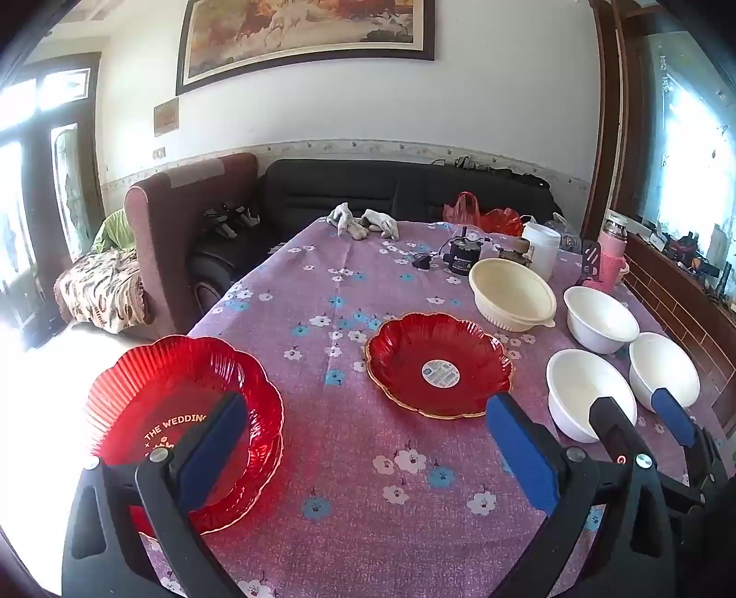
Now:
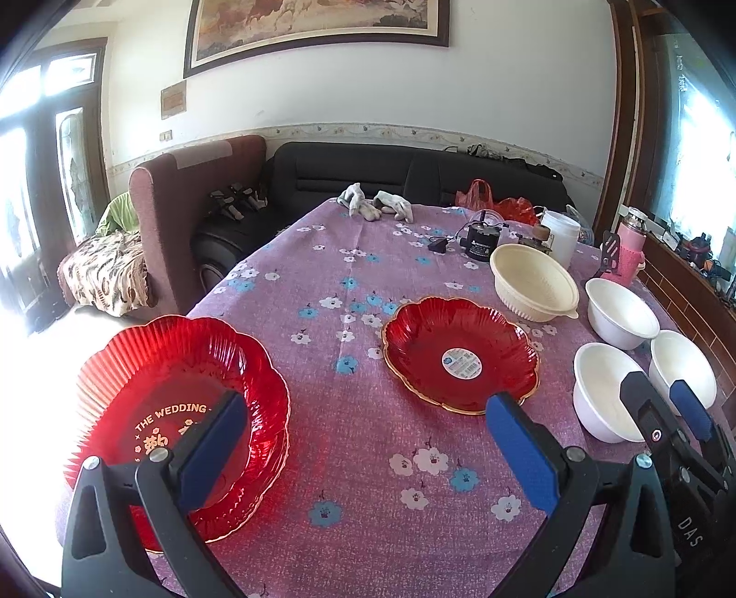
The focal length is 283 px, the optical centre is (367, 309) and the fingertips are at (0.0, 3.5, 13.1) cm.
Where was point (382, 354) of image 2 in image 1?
[366, 366]
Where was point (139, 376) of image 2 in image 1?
[146, 390]
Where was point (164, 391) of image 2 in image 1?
[170, 404]
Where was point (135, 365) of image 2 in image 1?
[142, 380]
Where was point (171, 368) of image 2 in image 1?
[176, 383]
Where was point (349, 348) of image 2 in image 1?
[337, 362]
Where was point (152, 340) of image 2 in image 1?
[157, 358]
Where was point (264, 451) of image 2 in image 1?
[262, 454]
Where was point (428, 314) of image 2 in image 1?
[409, 329]
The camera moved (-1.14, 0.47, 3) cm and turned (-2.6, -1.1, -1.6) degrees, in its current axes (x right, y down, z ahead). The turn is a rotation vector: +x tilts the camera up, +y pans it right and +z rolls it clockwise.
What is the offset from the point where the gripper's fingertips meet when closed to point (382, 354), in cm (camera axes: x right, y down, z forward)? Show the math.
Same point in image 1: (366, 366)
Lens distortion: small
Corrected for the turn = (366, 366) rotated by (2.6, 1.1, 1.6) degrees = (370, 353)
Shift in x = 370 − 382 = -12 px
Pixels from centre = 370 − 367 = 3 px
Depth = (focal length × move right − pixels from centre × move ahead) / shift = (283 × (-1.14) − 3 × 3) / (-12) = (-322.62 − 9) / (-12) = -331.62 / (-12) = 27.6 cm
Right of the camera = (x − centre x) × depth / focal length = (382 − 367) × 27.6 / 283 = 1.5 cm
Down from the camera = (y − centre y) × depth / focal length = (354 − 309) × 27.6 / 283 = 4.4 cm
From the fingertips = (right, down, depth) − fingertips = (1.5, 4.4, 27.6) − (0.0, 3.5, 13.1) = (1.5, 0.9, 14.5) cm
Is that point where the fingertips would close? no
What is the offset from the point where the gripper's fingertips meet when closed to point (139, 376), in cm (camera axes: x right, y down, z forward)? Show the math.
Same point in image 1: (146, 390)
Lens distortion: too large to triangulate
Depth ≈ 20.4 cm
Right of the camera ≈ -22.3 cm
Down from the camera ≈ 6.5 cm
From the fingertips = (right, down, depth) − fingertips = (-22.3, 6.5, 20.4) − (0.0, 3.5, 13.1) = (-22.3, 3.0, 7.3) cm
Is that point where the fingertips would close? no
